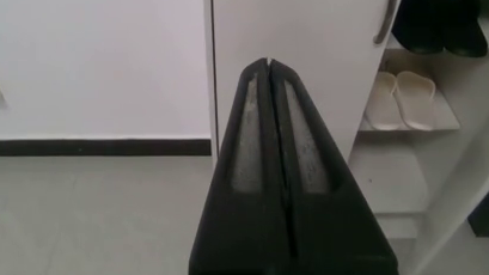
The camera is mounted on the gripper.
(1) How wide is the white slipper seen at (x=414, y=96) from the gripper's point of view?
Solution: Approximately 8.3 cm.
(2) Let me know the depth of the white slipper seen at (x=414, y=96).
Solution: 91.8 cm or so.
